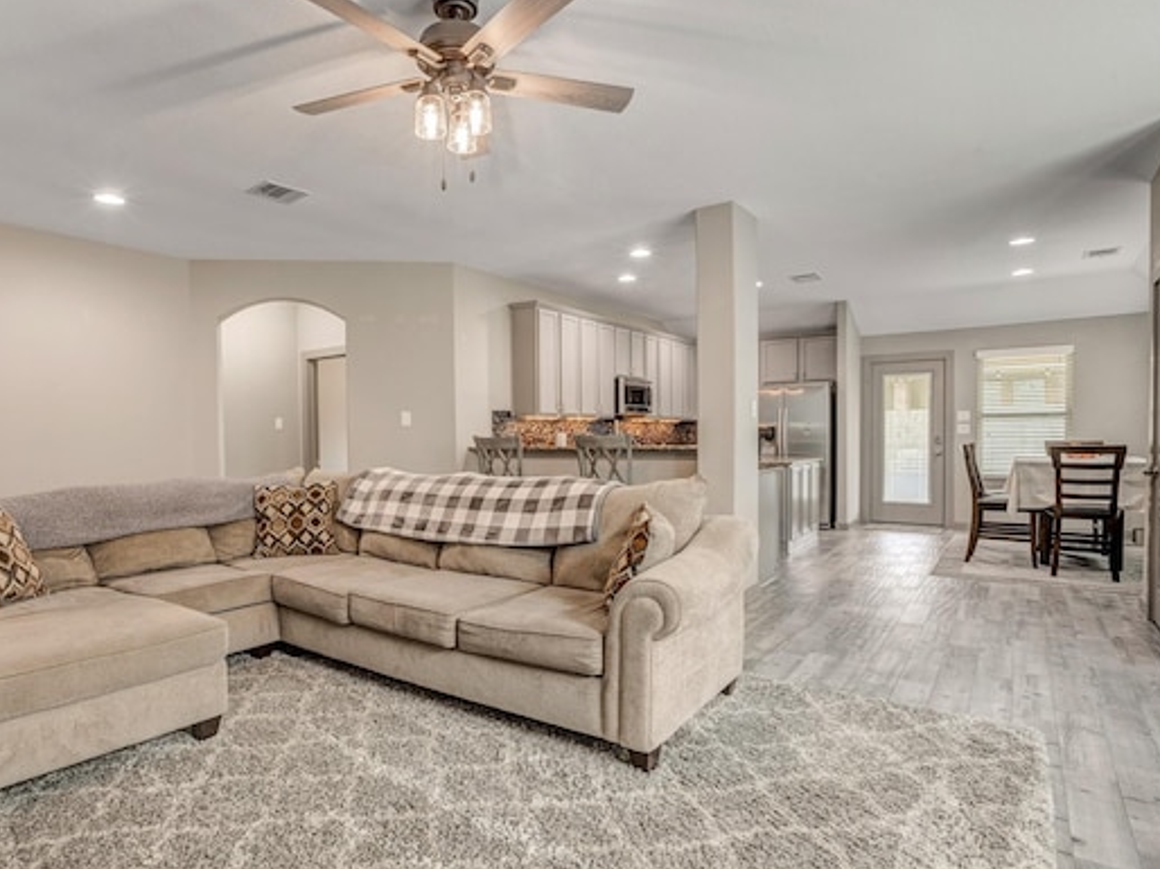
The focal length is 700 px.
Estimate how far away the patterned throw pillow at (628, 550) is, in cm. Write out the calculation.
Endpoints: (648, 508), (607, 608)
Actual span ≈ 40.6 cm
Span in the image = √((648 − 607)² + (608 − 508)²) = 108 px
Depth = focal length × actual span ÷ span in the image = 700 × 40.6 ÷ 108 = 263.1 cm
